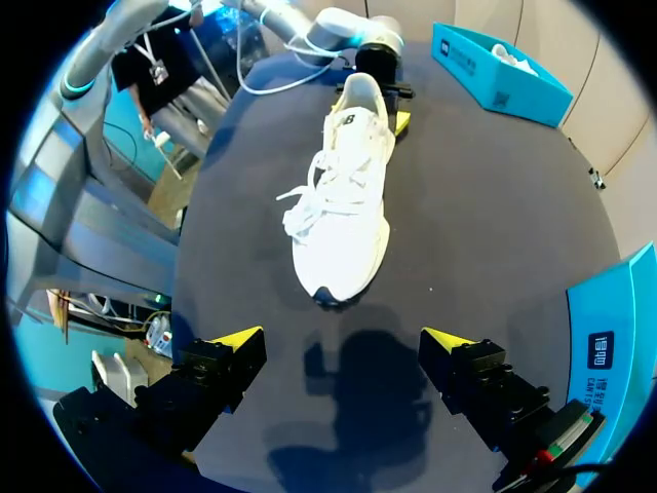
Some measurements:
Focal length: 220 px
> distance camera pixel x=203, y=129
973 millimeters
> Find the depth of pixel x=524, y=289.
214 millimeters
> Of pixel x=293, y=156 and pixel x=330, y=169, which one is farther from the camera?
pixel x=293, y=156
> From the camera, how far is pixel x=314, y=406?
208 millimeters
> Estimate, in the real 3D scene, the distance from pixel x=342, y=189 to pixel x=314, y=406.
248 millimeters
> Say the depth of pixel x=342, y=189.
212 millimeters
